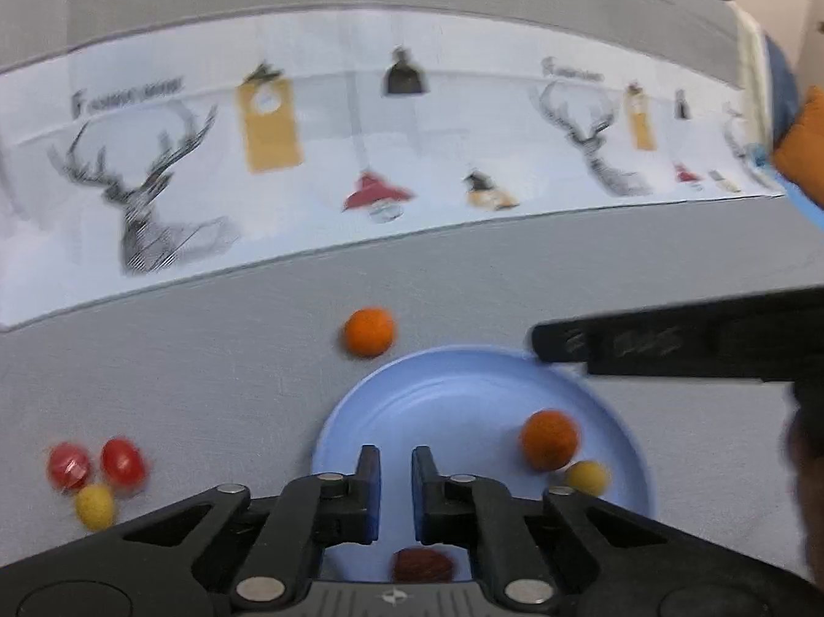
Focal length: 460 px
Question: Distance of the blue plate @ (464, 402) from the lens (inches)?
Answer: 11.8 inches

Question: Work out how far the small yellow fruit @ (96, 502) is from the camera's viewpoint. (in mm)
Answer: 205 millimetres

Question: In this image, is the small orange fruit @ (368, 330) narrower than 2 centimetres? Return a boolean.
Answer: False

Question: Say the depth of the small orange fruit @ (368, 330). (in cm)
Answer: 32.5 centimetres

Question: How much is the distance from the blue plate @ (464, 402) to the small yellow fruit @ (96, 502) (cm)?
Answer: 23.9 centimetres

